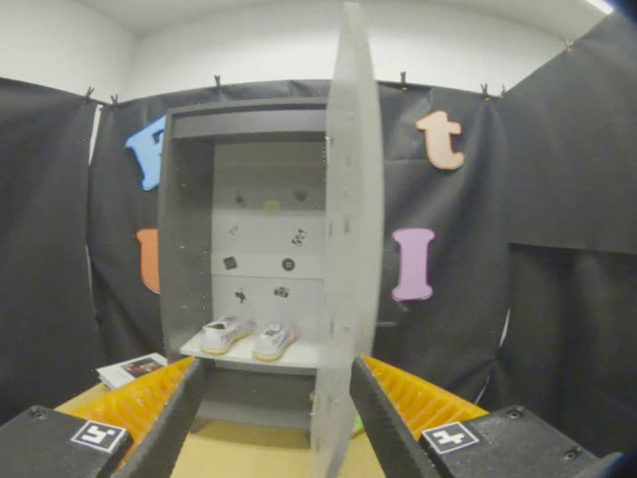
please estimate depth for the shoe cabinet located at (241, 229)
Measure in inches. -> Its depth is about 35.0 in.
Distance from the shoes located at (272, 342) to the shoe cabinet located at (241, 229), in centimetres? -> 39.7 cm
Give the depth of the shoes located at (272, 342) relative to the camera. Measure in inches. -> Somewhere near 26.7 in.
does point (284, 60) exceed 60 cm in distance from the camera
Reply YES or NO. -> YES
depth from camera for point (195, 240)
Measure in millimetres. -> I'd estimate 766 mm.
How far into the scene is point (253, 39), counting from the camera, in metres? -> Close to 1.349 m.
